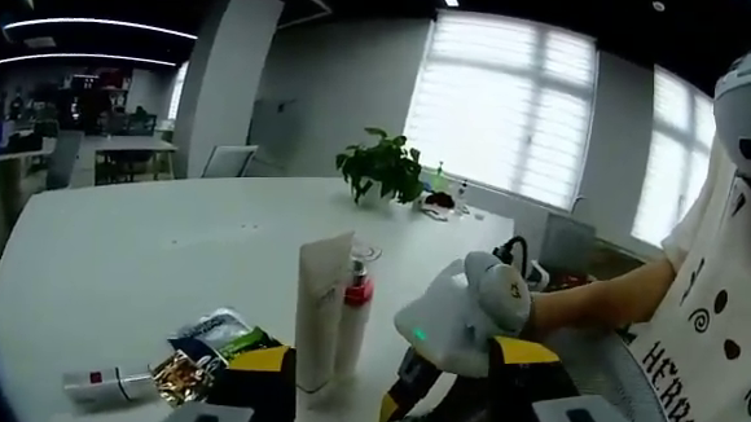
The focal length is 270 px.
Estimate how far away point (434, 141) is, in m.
2.544
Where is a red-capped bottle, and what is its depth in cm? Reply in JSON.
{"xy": [356, 312], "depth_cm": 24.0}
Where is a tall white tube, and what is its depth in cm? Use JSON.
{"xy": [323, 307], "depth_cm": 19.5}
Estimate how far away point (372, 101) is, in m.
2.679
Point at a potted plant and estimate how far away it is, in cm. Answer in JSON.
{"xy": [386, 166], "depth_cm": 107.6}
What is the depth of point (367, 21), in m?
2.610
